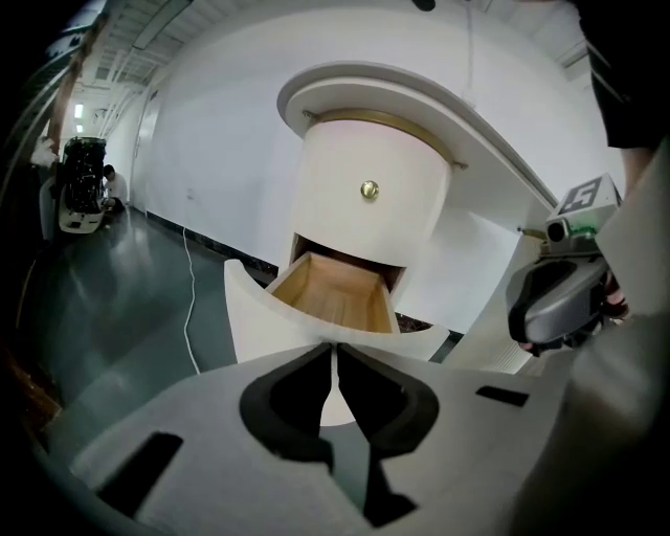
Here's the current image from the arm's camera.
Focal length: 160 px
### Which would the camera see as farther away: the point at [308, 190] or the point at [206, 153]?
The point at [206, 153].

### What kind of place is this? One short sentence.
It's an indoor space with white walls and a dark, shiny floor.

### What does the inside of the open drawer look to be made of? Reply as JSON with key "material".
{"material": "wood"}

### The point at [270, 151] and the small brass knob seen at [369, 191]: which of them is farther from the lens?
The point at [270, 151].

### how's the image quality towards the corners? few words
Dark, with fisheye distortion

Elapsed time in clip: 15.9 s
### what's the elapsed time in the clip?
15.9 s

